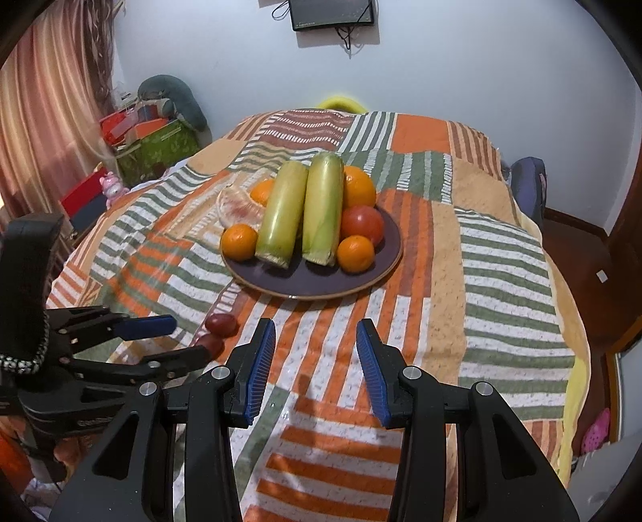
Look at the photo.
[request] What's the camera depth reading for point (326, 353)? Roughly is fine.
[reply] 185 mm.
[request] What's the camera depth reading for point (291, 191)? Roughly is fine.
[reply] 235 mm.
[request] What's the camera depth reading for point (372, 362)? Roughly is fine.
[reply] 85 mm.
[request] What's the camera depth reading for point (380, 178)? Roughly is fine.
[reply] 356 mm.
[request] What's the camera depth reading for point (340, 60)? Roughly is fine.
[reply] 916 mm.
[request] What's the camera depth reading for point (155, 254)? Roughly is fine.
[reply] 282 mm.
